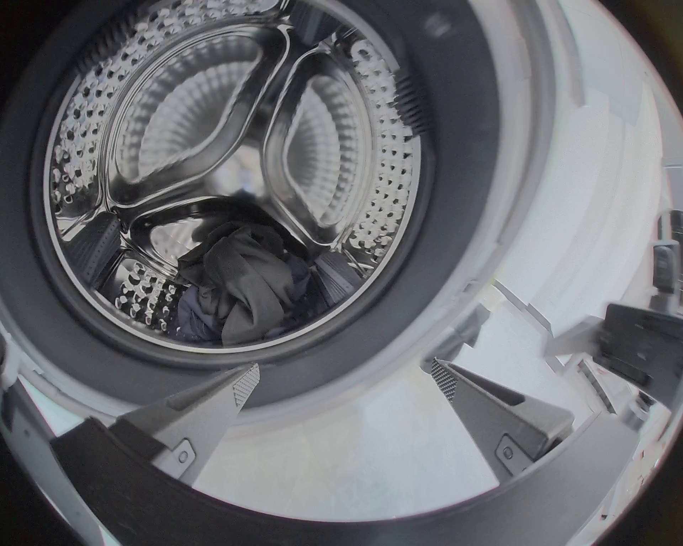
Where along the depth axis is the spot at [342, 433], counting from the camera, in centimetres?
Approx. 37.2 cm.
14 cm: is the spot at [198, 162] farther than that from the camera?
Yep.
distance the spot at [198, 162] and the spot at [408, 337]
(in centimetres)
Approx. 35.0 cm.
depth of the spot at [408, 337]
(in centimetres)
Approx. 15.4 cm.
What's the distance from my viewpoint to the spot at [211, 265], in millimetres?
Approx. 179 mm.
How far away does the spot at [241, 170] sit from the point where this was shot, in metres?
Approx. 0.241 m.
